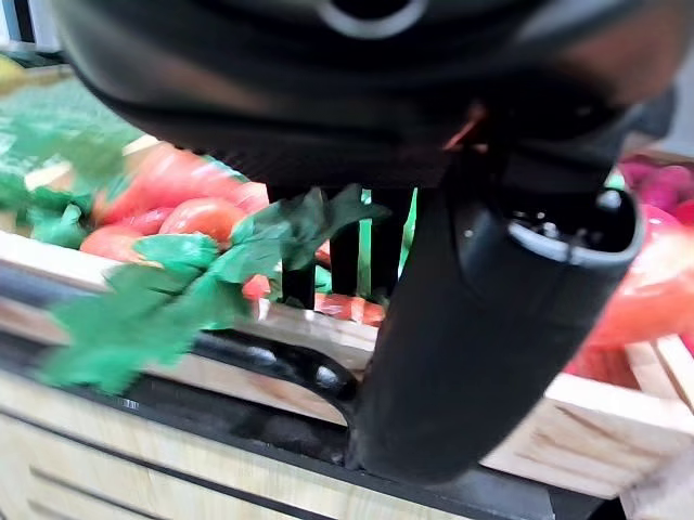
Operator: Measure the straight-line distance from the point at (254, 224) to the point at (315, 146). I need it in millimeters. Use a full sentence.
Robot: Between the point at (254, 224) and the point at (315, 146), the distance is 67 mm.
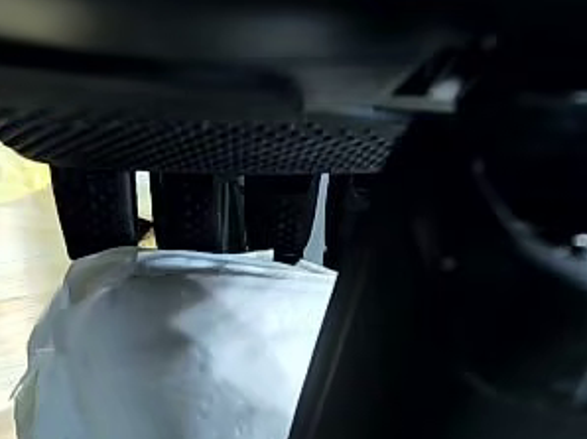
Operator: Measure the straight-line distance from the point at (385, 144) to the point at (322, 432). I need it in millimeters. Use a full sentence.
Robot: Between the point at (385, 144) and the point at (322, 432), the distance is 37 mm.
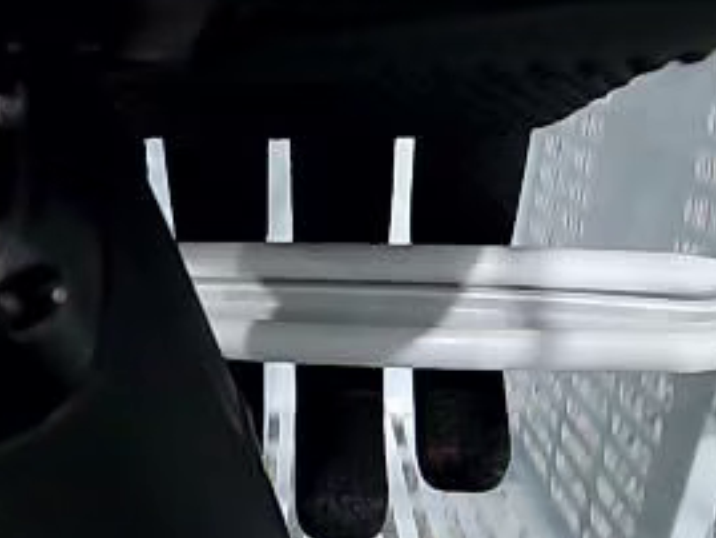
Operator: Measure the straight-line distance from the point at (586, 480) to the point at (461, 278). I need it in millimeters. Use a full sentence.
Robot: Between the point at (586, 480) and the point at (461, 278), the distance is 260 mm.
